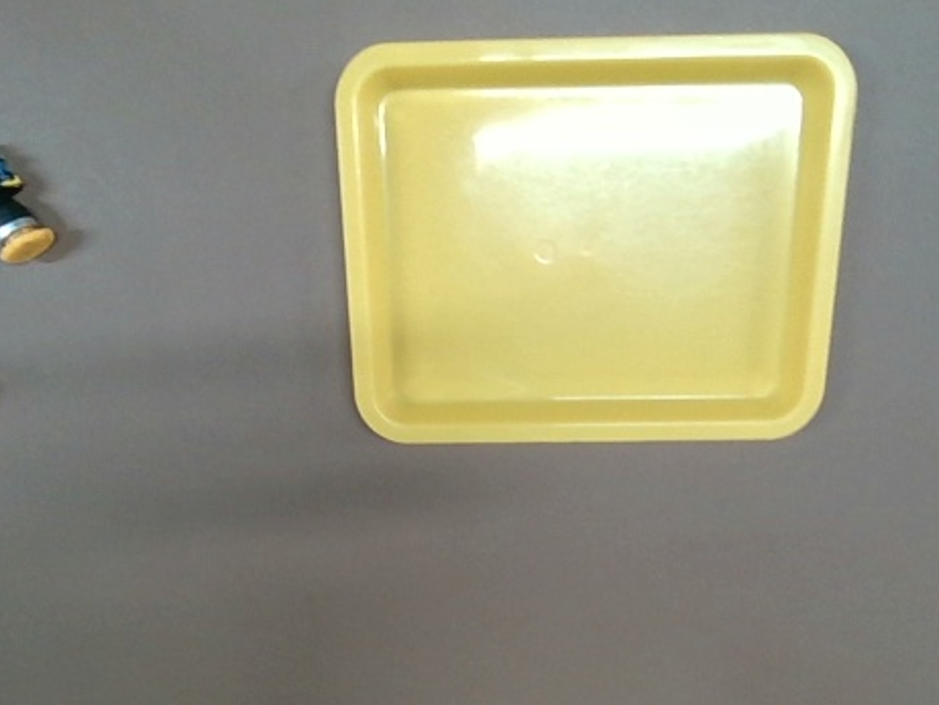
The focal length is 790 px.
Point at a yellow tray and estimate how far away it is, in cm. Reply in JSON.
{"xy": [593, 223], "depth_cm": 55.1}
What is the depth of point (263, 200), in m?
0.551
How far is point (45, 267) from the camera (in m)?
0.569
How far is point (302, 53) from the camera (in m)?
0.523
